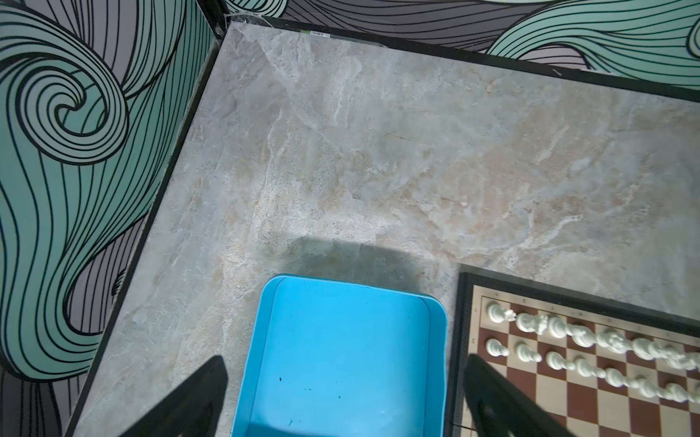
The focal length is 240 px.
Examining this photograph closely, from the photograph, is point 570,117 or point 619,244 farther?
point 570,117

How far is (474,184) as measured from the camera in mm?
327

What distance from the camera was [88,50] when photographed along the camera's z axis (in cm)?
26.4

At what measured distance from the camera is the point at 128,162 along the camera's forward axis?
1.081 feet

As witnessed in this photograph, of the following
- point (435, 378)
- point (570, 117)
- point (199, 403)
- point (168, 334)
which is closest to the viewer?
point (199, 403)

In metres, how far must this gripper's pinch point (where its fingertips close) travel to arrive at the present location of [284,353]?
0.214

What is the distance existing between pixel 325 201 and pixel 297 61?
0.706ft

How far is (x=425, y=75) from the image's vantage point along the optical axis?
36.7 cm

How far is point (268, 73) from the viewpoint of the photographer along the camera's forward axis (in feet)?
1.211

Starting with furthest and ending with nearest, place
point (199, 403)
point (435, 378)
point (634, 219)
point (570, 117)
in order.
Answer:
point (570, 117)
point (634, 219)
point (435, 378)
point (199, 403)

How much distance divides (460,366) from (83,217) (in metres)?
0.454

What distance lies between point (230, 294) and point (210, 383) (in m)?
0.236

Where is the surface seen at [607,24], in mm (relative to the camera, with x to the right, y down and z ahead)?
(357, -256, 336)

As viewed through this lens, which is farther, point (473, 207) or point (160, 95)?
point (160, 95)

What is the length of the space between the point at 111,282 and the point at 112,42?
0.912 ft

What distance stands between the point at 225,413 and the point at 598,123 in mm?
591

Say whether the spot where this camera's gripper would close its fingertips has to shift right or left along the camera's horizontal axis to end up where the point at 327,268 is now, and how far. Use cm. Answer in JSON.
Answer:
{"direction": "left", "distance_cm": 2.1}

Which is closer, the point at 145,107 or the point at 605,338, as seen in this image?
the point at 605,338

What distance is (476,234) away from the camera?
1.020ft

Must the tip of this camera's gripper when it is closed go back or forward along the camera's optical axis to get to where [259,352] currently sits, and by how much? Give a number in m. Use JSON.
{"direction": "forward", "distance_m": 0.169}

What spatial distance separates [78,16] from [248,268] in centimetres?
29.7

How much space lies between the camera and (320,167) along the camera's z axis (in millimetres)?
334

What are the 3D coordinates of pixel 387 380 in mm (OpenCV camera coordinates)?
(46, 160, 271)

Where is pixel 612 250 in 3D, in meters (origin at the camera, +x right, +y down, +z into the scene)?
(0.332, 0.030, 0.305)

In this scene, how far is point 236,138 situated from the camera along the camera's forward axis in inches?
13.58

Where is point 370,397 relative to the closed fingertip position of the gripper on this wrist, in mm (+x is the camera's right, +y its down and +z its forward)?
(28, 125, 173)

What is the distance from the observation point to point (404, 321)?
28.5 cm
